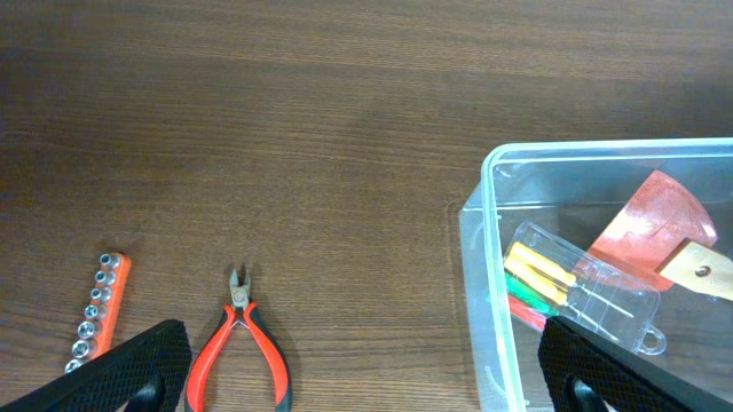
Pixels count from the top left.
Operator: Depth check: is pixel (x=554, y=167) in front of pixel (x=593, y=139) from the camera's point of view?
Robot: Yes.
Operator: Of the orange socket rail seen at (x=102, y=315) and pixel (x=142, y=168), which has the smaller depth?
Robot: The orange socket rail seen at (x=102, y=315).
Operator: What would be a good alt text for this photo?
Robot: A wooden table seen from above, with pliers and a rail of sockets on the left and a clear plastic bin of tools on the right.
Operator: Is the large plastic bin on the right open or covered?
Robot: It is open at the top, with its contents visible.
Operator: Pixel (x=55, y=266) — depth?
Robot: 11.7 inches.
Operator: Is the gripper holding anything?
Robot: No, the gripper's jaws are apart with nothing between them.
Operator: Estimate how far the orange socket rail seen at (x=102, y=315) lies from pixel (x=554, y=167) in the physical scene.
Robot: 13.5 inches.
